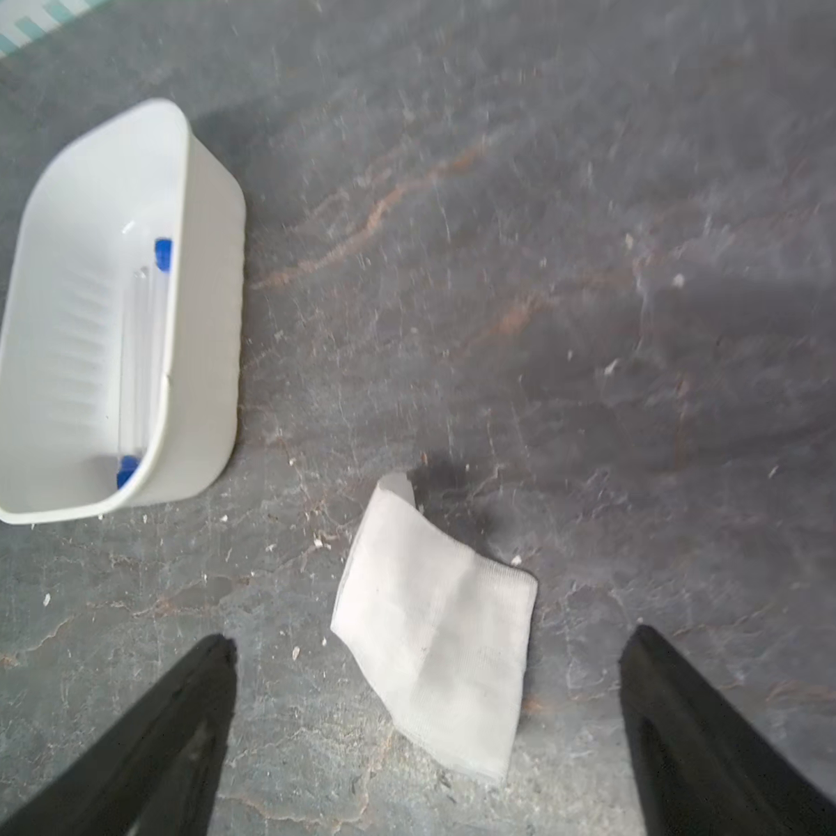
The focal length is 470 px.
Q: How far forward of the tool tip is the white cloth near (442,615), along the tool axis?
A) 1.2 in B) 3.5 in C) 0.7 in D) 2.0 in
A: B) 3.5 in
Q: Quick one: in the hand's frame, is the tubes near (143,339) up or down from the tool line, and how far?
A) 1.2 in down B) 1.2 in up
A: A) 1.2 in down
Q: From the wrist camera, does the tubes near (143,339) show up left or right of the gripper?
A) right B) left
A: B) left
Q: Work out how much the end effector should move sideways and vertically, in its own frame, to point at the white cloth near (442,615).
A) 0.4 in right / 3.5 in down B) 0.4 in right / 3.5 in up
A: A) 0.4 in right / 3.5 in down
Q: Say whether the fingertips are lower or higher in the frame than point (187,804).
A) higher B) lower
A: A) higher
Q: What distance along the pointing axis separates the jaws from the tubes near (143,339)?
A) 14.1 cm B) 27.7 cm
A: B) 27.7 cm
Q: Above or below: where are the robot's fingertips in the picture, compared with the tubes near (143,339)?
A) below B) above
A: A) below
